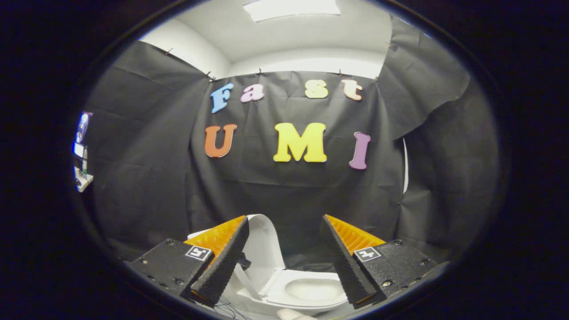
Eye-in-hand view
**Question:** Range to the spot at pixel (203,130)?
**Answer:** Approximately 1134 mm.

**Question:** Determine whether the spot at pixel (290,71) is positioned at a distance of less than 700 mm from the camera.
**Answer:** No.

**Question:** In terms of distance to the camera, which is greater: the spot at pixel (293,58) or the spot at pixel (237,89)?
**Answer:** The spot at pixel (293,58).

